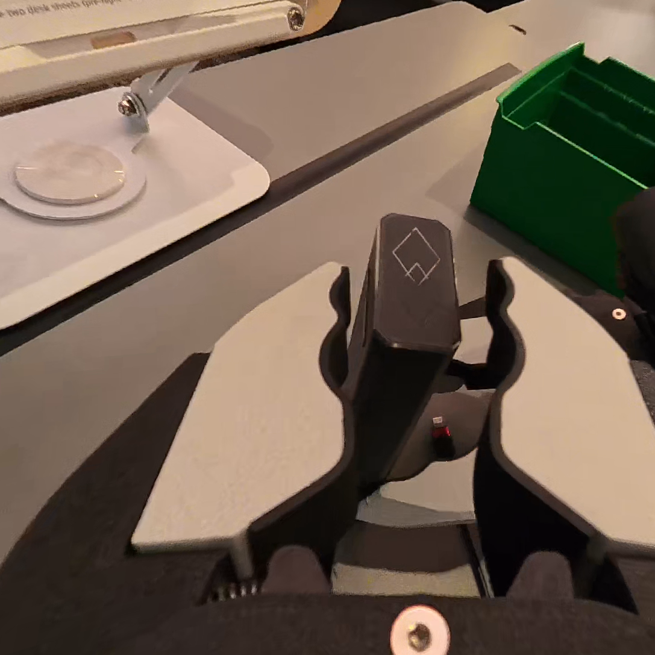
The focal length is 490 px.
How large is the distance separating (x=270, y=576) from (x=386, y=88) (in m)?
0.549

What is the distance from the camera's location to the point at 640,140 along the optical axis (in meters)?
0.443

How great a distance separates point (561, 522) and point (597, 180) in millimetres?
334

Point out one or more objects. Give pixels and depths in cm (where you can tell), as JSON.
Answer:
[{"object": "black USB hub", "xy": [409, 302], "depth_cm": 13.3}, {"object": "green divided bin", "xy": [628, 170]}, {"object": "grey desk", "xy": [158, 377]}]

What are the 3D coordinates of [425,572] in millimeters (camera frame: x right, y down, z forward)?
(52, 123, 247)

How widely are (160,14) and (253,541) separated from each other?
25.4 centimetres

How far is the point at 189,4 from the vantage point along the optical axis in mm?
247

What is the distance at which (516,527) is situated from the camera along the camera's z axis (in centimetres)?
7.0

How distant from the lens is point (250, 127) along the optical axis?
1.448 ft

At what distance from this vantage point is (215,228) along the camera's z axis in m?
0.368

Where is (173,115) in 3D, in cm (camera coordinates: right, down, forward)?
(-12.1, -17.7, 42.8)

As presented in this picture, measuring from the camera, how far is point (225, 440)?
81 mm

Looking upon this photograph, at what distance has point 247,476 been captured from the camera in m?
0.075

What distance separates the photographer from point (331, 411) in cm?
8.3
